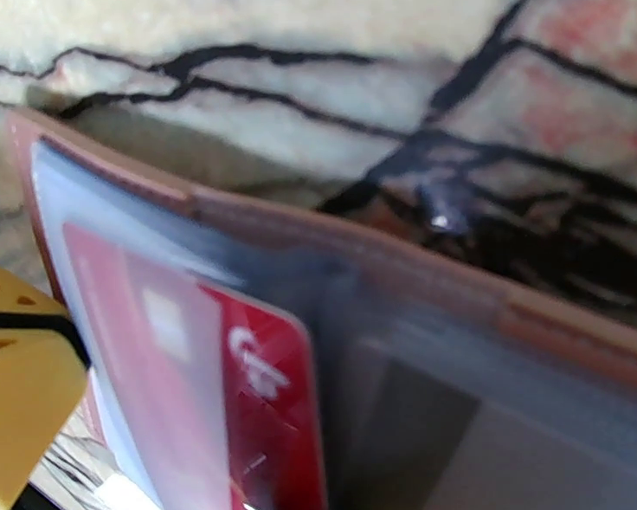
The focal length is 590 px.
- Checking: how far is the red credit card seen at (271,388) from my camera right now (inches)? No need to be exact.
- 3 inches.
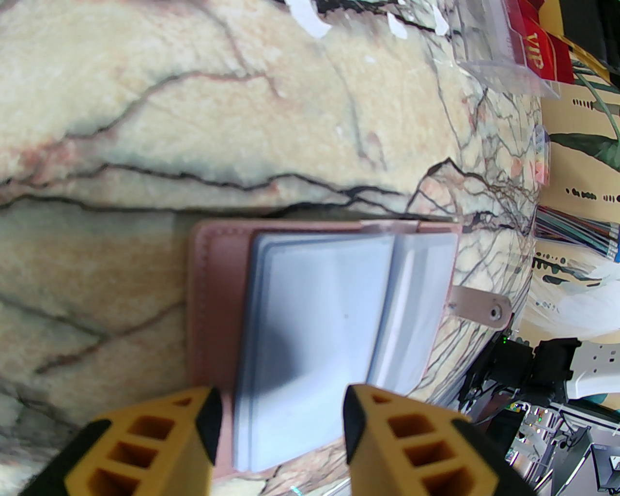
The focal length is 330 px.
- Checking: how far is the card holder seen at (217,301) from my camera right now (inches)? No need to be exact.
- 3 inches.
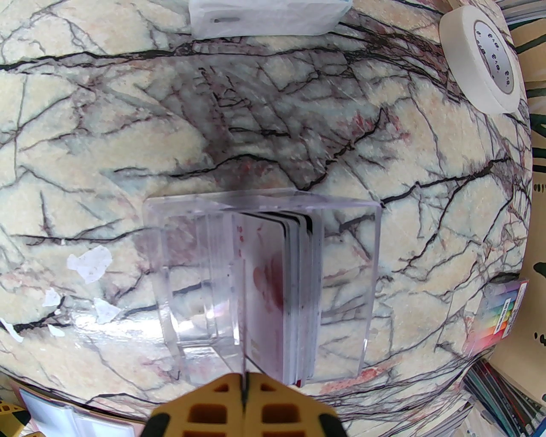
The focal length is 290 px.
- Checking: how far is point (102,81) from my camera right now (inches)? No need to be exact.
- 6 inches.
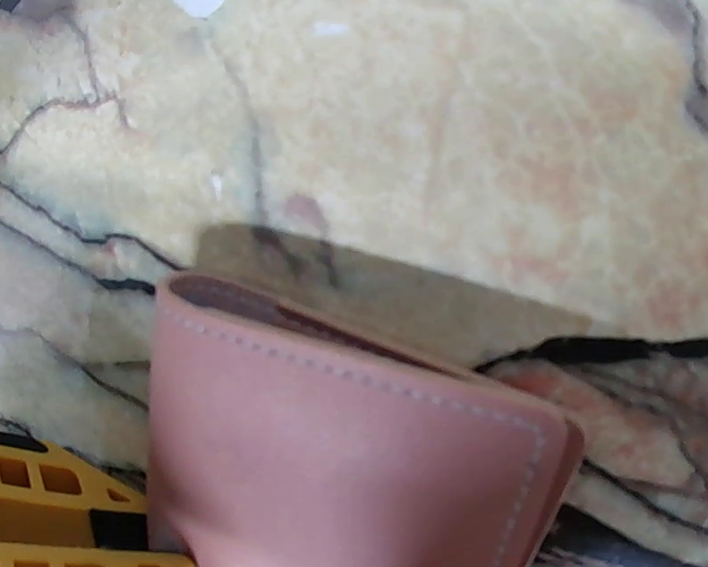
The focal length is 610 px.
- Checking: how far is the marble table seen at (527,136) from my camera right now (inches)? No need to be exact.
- 3 inches.
